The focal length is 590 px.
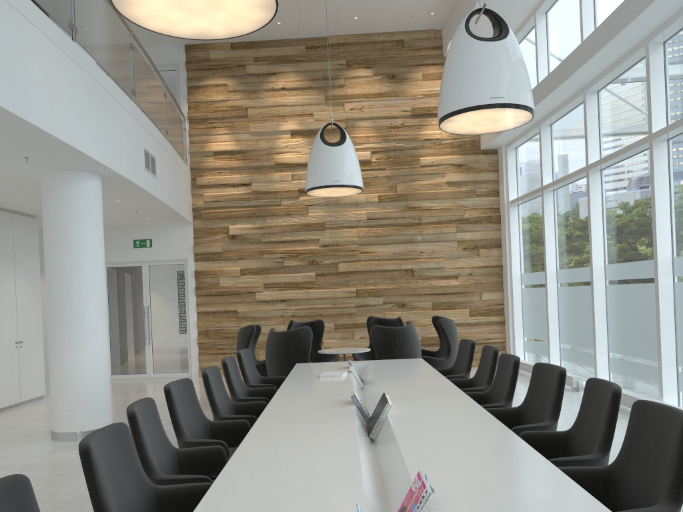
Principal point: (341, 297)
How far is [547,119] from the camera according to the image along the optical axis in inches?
375

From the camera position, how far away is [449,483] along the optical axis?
2424 mm

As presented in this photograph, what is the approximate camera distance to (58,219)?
6.72 metres

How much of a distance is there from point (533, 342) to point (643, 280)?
3.76m

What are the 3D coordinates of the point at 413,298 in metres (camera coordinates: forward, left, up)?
(11.75, -1.44, -0.03)

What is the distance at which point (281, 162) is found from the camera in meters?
11.8

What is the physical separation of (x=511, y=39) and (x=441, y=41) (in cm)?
700

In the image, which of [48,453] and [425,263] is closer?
[48,453]

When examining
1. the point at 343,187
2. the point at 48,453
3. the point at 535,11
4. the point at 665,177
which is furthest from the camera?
the point at 535,11

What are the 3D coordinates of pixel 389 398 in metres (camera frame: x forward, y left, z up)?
(4.07, -0.33, -0.70)

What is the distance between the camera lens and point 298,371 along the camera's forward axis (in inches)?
247

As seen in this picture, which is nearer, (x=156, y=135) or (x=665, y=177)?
(x=665, y=177)

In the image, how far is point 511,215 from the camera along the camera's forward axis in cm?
1135

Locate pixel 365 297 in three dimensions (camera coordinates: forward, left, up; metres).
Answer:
(11.78, -0.47, 0.00)

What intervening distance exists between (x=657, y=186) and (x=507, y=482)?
549 centimetres

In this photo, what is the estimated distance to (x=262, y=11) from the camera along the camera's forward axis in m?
3.21

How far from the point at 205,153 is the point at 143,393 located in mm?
4941

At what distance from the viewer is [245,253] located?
11875 mm

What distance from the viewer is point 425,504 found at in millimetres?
2102

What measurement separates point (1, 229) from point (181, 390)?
6.57 meters

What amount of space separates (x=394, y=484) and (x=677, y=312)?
5252 mm

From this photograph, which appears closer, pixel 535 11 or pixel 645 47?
pixel 645 47

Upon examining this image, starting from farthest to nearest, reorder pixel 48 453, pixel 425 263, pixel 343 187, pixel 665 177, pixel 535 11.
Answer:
pixel 425 263, pixel 535 11, pixel 343 187, pixel 665 177, pixel 48 453
